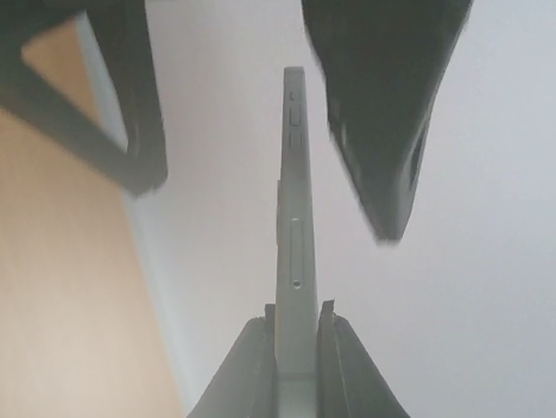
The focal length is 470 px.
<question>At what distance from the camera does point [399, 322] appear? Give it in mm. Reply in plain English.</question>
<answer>Point [399, 322] is at a depth of 499 millimeters.</answer>
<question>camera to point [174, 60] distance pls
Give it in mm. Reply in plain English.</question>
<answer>Point [174, 60] is at a depth of 540 millimeters.</answer>
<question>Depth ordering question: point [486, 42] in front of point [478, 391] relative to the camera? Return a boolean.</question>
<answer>true</answer>
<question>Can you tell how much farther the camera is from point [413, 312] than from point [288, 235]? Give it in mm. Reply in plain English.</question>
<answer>Taking point [288, 235] as the reference, point [413, 312] is farther away by 386 millimeters.</answer>
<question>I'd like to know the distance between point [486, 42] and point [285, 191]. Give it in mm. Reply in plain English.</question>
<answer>Measured point to point, point [486, 42] and point [285, 191] are 382 millimeters apart.</answer>
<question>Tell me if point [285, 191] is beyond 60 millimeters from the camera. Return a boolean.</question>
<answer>true</answer>
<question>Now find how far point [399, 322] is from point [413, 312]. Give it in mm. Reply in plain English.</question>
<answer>From point [413, 312] to point [399, 322] it is 20 millimeters.</answer>
